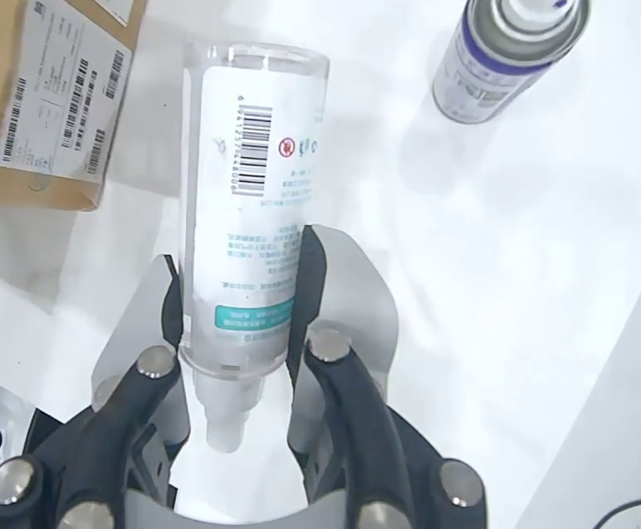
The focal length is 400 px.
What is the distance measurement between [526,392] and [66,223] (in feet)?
1.153

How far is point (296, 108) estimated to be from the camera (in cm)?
9.2

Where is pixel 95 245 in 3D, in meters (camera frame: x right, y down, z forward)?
(-0.182, -0.011, 0.299)

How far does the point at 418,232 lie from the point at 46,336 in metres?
0.312

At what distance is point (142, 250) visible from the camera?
0.294m

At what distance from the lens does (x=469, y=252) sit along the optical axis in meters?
0.263

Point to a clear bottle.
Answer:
(252, 151)

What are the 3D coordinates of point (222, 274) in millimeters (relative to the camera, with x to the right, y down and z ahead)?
(-26, 4, 101)

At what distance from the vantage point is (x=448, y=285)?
0.267 m

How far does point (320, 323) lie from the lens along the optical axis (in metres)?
0.096

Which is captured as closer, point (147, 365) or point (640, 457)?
point (147, 365)

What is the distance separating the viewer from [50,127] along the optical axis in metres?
0.222

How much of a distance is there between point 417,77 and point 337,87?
0.162ft

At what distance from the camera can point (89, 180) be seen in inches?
10.77

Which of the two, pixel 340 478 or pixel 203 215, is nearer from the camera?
pixel 340 478

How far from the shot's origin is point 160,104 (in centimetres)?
27.7

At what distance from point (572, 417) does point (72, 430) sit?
11.19 inches

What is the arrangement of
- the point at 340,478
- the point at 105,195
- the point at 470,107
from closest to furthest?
the point at 340,478
the point at 470,107
the point at 105,195
